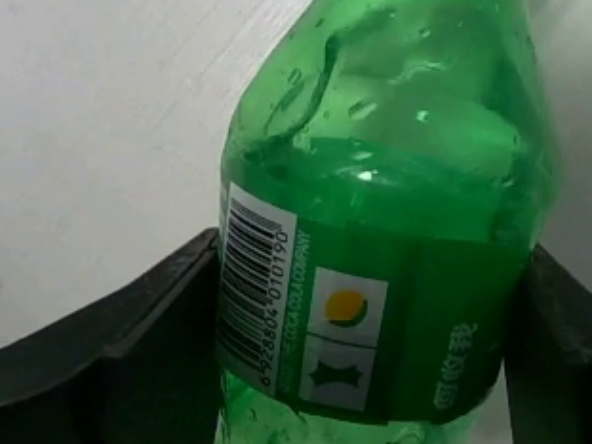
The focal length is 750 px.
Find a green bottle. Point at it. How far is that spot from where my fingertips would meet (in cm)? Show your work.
Where the fingertips would meet: pixel (368, 247), depth ≈ 14.9 cm
Green bottle: pixel (391, 170), depth ≈ 10.2 cm
Forward = object depth - fingertip depth = 10.2 - 14.9 = -4.7 cm
Right of the fingertips ≈ 0.5 cm
Down from the fingertips ≈ -1.6 cm
Total distance = √(forward² + right² + down²) = √((-4.7)² + 0.5² + (-1.6)²) = 5.0 cm
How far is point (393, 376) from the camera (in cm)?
11.1
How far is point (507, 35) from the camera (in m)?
0.113
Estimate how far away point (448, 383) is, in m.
0.115
